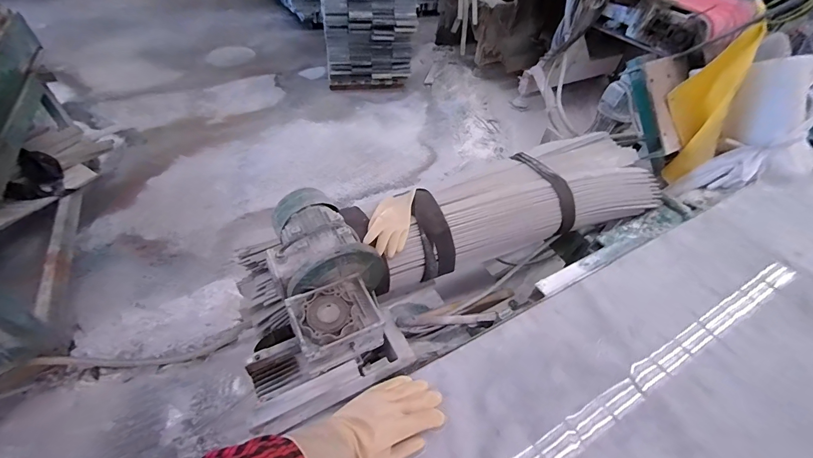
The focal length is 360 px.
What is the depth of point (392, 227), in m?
0.977
